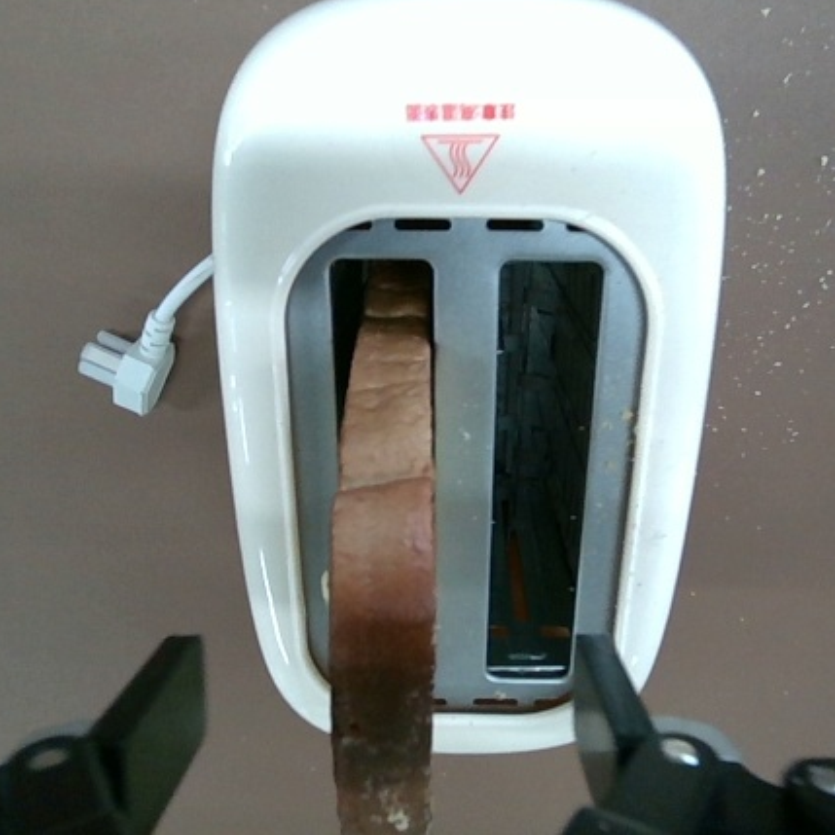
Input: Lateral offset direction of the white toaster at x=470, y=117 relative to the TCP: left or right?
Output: For the white toaster at x=470, y=117, it's right.
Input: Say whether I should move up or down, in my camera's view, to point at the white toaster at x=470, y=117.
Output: Shift up.
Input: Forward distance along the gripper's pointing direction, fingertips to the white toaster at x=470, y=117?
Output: Approx. 0.4 inches.
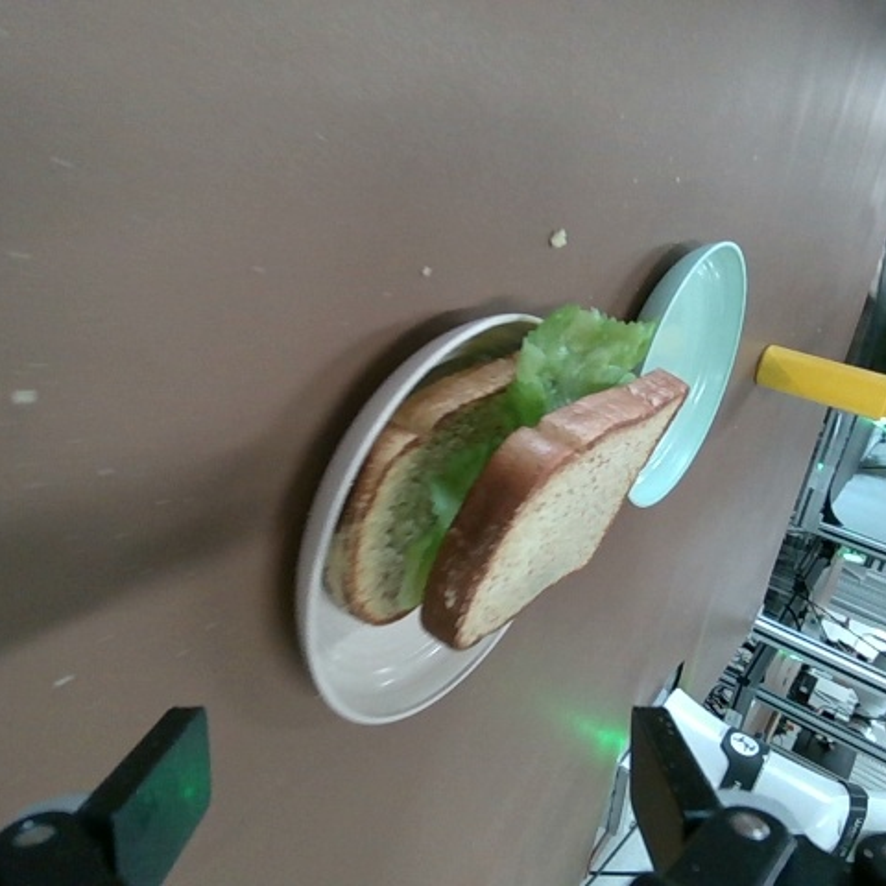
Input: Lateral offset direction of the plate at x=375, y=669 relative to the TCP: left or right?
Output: For the plate at x=375, y=669, it's left.
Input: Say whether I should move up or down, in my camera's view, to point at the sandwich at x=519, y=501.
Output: Shift up.
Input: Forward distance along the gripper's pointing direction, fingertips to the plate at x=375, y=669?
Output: Approx. 6.7 inches.
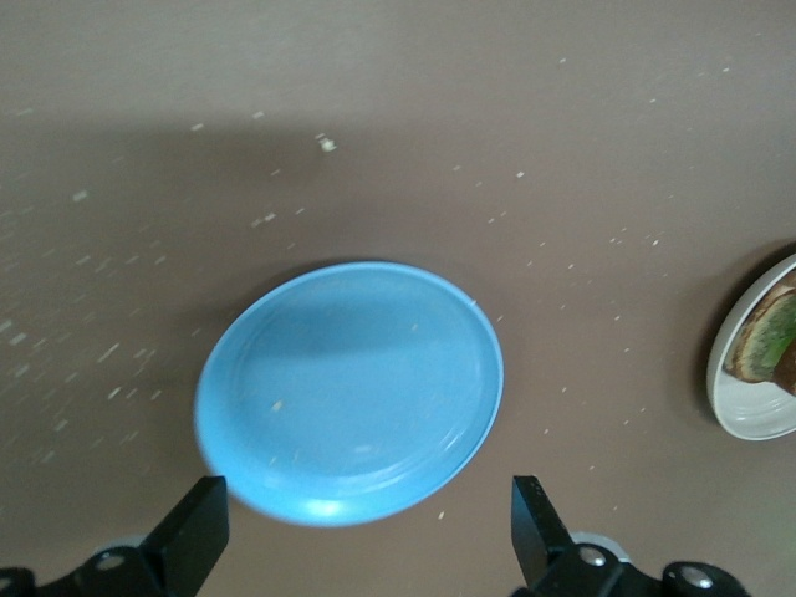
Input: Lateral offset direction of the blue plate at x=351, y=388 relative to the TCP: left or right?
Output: For the blue plate at x=351, y=388, it's left.
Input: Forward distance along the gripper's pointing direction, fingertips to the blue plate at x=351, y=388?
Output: Approx. 6.4 inches.
